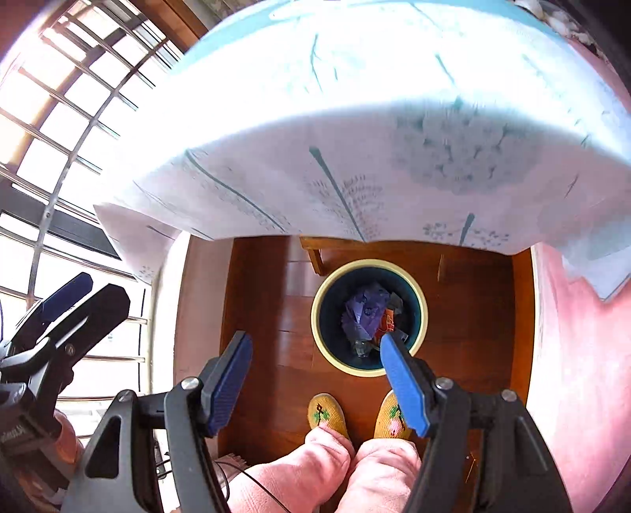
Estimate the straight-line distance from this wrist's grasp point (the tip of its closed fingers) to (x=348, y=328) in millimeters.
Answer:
479

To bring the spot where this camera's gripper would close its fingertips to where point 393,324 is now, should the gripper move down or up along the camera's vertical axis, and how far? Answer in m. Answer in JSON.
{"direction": "down", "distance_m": 0.096}

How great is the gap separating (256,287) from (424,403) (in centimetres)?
83.8

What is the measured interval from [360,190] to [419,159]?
0.148 feet

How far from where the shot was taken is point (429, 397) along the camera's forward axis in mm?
68

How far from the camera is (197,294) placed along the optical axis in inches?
25.22

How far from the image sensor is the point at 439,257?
670mm

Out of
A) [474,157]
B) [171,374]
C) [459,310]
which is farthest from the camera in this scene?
[459,310]

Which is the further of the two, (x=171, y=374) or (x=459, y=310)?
(x=459, y=310)

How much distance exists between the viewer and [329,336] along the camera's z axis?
533mm

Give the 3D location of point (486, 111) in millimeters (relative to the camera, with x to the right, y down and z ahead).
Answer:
(82, -77, 74)

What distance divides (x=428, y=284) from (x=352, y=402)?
427mm

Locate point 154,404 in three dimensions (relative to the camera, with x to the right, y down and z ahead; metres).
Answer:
(-0.058, 0.048, 0.062)

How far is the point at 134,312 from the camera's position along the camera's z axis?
0.553m

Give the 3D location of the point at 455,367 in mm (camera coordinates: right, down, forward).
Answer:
(406, 278, 579)

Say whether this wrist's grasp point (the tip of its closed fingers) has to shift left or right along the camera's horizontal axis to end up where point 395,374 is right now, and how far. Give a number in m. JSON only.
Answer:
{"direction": "right", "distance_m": 0.034}

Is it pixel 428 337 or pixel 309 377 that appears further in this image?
pixel 309 377

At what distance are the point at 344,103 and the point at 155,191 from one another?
0.174 metres

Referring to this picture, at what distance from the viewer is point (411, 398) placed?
0.074m

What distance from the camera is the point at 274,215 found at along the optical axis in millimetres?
201

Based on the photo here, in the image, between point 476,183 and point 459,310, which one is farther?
point 459,310

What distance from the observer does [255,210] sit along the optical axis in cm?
19.5

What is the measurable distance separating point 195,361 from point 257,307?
30.4 centimetres

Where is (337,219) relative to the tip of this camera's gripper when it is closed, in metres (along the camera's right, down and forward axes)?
(0.016, -0.078, 0.062)

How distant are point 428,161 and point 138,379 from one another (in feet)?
2.723

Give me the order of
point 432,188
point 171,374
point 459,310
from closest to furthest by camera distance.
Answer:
point 432,188, point 171,374, point 459,310

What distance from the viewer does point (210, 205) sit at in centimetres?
19.0
